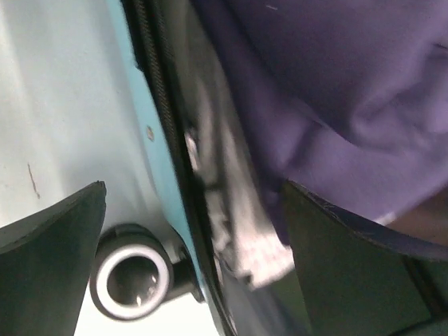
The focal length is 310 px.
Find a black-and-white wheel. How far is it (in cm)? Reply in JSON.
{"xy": [131, 278], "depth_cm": 20.2}
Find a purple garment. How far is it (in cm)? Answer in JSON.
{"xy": [330, 41], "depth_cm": 12.2}
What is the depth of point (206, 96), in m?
0.158
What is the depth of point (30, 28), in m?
0.206
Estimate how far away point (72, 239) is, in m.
0.107
